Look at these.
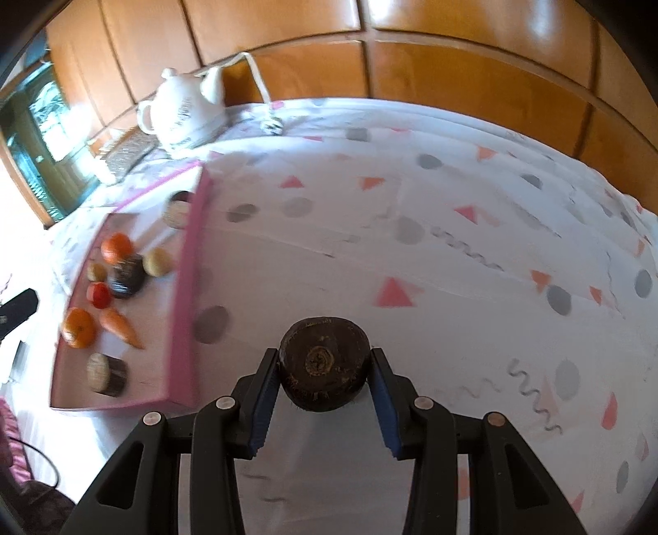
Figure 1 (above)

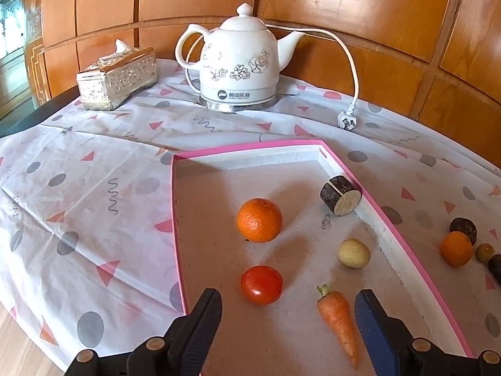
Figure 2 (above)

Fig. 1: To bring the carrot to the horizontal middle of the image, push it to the right.
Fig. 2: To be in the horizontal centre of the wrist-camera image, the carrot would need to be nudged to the left.
